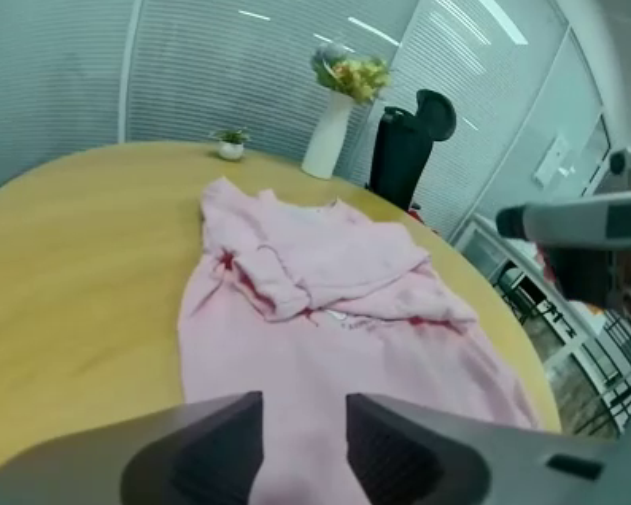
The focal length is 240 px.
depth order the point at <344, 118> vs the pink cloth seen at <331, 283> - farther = the point at <344, 118>
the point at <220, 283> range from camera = 8.1 inches
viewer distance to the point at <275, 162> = 25.8 inches
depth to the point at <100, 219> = 9.1 inches
